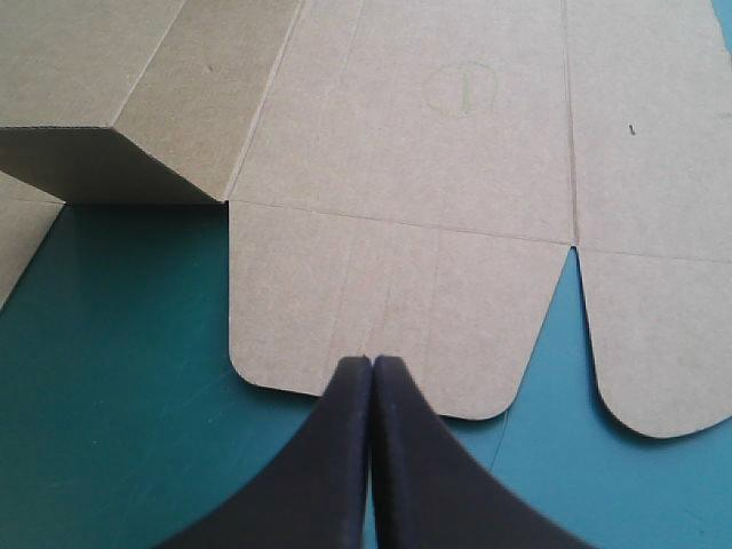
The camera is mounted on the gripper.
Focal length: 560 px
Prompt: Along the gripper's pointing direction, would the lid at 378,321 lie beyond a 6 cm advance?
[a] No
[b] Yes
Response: [b]

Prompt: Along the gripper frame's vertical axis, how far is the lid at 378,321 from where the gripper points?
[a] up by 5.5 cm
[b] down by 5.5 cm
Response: [b]

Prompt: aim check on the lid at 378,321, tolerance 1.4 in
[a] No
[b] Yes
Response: [a]

